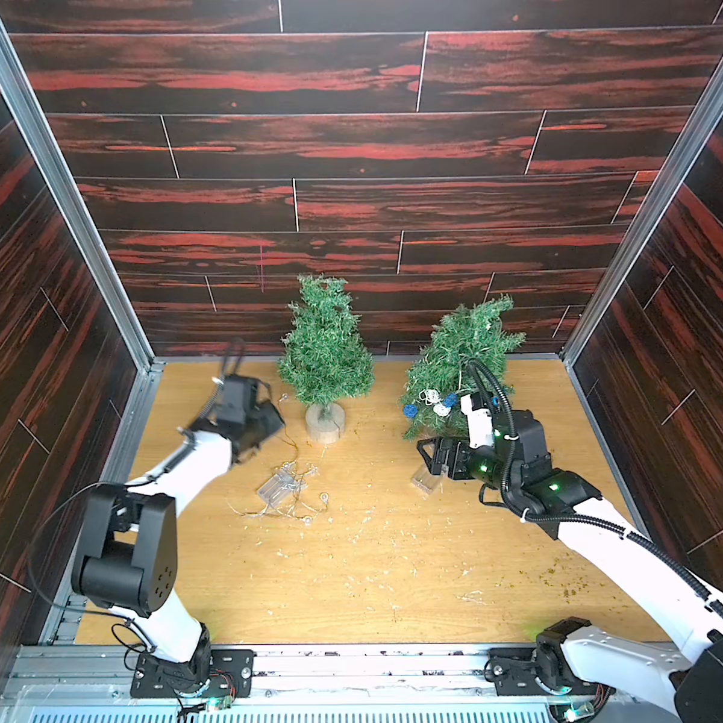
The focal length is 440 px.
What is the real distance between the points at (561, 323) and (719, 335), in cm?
42.6
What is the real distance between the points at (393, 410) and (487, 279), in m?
0.39
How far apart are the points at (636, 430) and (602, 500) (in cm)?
57.8
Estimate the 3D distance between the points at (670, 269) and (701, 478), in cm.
41.0
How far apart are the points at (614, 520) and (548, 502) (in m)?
0.07
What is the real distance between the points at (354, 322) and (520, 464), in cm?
37.8
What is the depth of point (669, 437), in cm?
88.7
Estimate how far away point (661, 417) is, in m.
0.90
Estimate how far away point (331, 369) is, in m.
0.83
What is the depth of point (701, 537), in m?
0.81
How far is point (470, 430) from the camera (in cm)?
71.9
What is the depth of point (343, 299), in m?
0.78
